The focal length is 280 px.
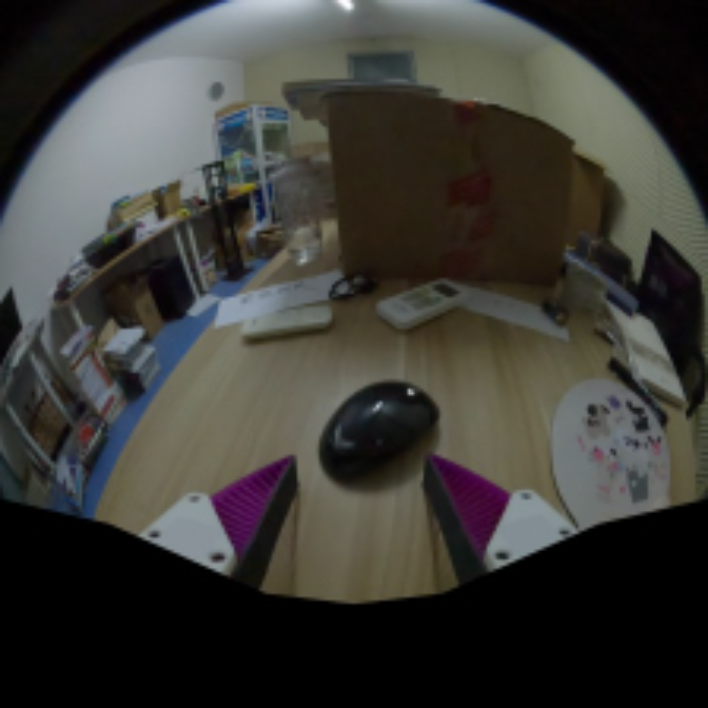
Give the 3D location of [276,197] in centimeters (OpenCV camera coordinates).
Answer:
(-14.9, -29.9, 45.5)

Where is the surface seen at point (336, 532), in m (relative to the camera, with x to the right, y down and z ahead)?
(-0.012, 0.125, 0.163)

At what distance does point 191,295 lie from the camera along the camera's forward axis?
78.91 inches

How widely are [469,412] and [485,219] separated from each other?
0.996 ft

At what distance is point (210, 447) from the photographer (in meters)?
0.222

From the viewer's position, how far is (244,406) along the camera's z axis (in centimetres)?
26.0

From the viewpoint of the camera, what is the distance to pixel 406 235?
0.390m

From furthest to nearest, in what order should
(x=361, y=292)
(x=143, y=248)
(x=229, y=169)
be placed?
1. (x=229, y=169)
2. (x=143, y=248)
3. (x=361, y=292)

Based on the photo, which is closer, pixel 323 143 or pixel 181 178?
pixel 181 178

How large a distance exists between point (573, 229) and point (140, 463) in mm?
2394

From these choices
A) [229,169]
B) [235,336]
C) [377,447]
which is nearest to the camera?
[377,447]

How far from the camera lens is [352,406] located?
0.212 m

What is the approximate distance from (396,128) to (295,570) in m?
0.487

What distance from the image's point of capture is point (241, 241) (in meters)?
2.502

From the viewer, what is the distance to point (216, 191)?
80.59 inches

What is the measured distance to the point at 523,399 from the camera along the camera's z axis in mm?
237

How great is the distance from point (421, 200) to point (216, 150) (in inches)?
136.81

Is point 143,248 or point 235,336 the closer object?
point 235,336

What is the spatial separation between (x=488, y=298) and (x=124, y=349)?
1.622 m

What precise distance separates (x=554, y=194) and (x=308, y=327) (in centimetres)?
45.4

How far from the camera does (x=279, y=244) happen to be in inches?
98.80

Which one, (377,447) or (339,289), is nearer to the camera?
(377,447)

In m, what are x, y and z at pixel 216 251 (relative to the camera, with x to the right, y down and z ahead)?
(-1.410, -1.043, 2.438)
